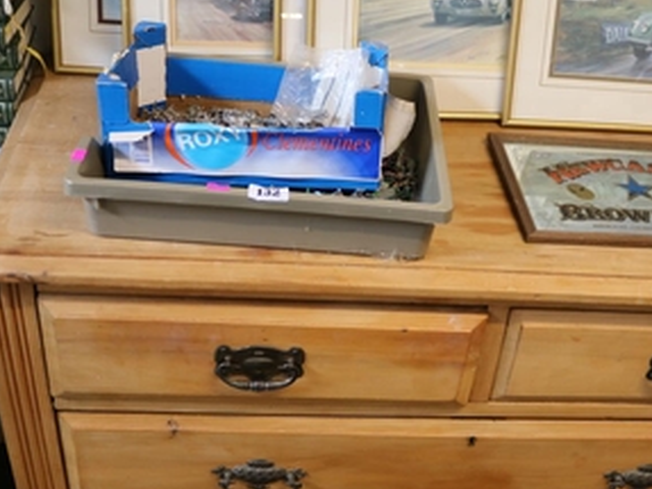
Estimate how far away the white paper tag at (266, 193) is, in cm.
107.4
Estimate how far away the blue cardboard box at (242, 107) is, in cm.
109.5
